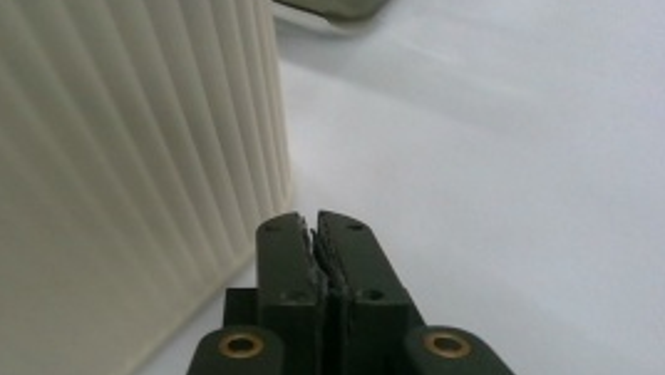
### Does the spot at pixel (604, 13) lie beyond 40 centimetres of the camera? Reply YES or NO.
NO

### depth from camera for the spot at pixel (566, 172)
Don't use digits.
fifteen centimetres

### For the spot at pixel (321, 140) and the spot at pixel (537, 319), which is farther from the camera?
the spot at pixel (321, 140)

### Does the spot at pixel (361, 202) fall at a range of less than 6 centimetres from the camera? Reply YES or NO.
NO

